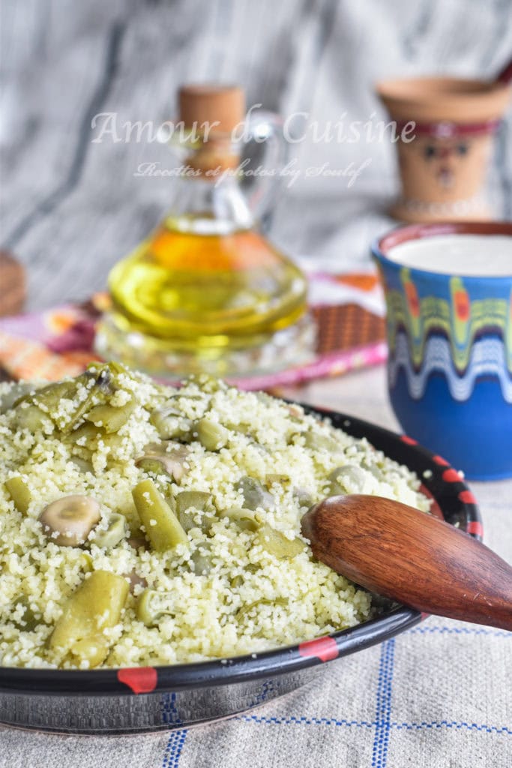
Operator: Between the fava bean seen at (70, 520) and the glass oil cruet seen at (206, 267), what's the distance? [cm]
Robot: 32.0 cm
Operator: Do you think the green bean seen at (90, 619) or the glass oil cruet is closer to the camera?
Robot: the green bean
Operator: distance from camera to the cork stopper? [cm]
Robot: 82.0 cm
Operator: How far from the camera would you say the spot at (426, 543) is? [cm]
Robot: 54.1 cm
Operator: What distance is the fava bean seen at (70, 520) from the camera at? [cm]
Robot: 53.3 cm
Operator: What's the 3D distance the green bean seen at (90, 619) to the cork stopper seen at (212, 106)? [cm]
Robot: 38.2 cm
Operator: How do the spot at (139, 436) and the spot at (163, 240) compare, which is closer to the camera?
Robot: the spot at (139, 436)
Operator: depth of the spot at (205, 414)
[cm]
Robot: 58.9 cm
